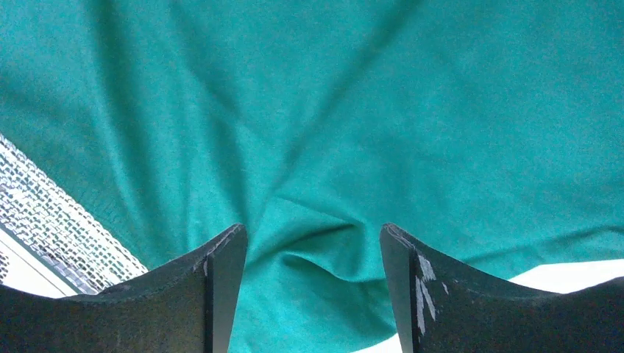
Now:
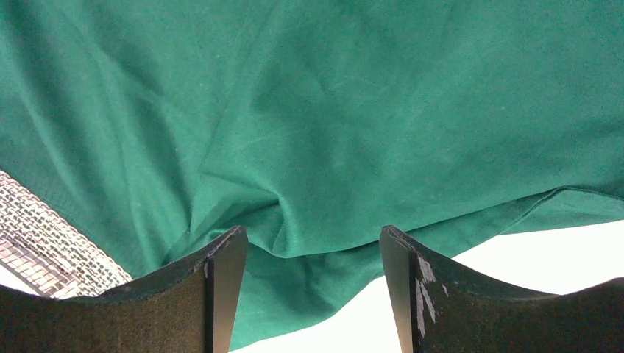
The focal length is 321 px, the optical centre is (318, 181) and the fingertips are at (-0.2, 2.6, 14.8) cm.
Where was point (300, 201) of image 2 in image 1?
[374, 228]
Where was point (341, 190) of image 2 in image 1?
[413, 220]
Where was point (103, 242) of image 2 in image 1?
[148, 257]
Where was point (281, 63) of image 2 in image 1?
[368, 101]
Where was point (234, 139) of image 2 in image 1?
[309, 164]
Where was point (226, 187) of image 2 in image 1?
[293, 210]
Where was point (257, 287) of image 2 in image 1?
[324, 309]
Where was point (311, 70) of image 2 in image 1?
[395, 110]
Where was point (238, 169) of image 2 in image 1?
[310, 193]
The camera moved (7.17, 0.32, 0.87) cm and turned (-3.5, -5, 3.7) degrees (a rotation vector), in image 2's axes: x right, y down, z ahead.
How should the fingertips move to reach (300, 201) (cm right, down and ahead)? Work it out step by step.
Match in image 1: (374, 228)
Lens distortion: small
Corrected for the turn = (374, 228) rotated by (3.5, 5, -3.7) degrees = (405, 204)
Parallax in x = 405 - 300 = 105 px
Pixels from centre = 405 - 318 = 87 px
Depth = (focal length * move right - pixels from centre * move ahead) / parallax = (321 * 7.17 - 87 * 0.87) / 105 = (2301.57 - 75.69) / 105 = 2225.88 / 105 = 21.2 cm
Right of the camera = (x - centre x) * depth / focal length = (300 - 318) * 21.2 / 321 = -1.2 cm
Down from the camera = (y - centre y) * depth / focal length = (201 - 181) * 21.2 / 321 = 1.3 cm
From the fingertips = (right, down, depth) - fingertips = (-1.2, 1.3, 21.2) - (-0.2, 2.6, 14.8) = (-1.0, -1.3, 6.4) cm
Between the fingers? no
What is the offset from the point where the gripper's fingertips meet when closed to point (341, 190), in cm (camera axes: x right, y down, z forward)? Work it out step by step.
Match in image 1: (413, 220)
Lens distortion: small
Corrected for the turn = (413, 220) rotated by (3.5, 5, -3.7) degrees = (446, 194)
Parallax in x = 446 - 341 = 105 px
Pixels from centre = 446 - 318 = 128 px
Depth = (focal length * move right - pixels from centre * move ahead) / parallax = (321 * 7.17 - 128 * 0.87) / 105 = (2301.57 - 111.36) / 105 = 2190.21 / 105 = 20.9 cm
Right of the camera = (x - centre x) * depth / focal length = (341 - 318) * 20.9 / 321 = 1.5 cm
Down from the camera = (y - centre y) * depth / focal length = (190 - 181) * 20.9 / 321 = 0.6 cm
From the fingertips = (right, down, depth) - fingertips = (1.5, 0.6, 20.9) - (-0.2, 2.6, 14.8) = (1.7, -2.0, 6.1) cm
Between the fingers? no
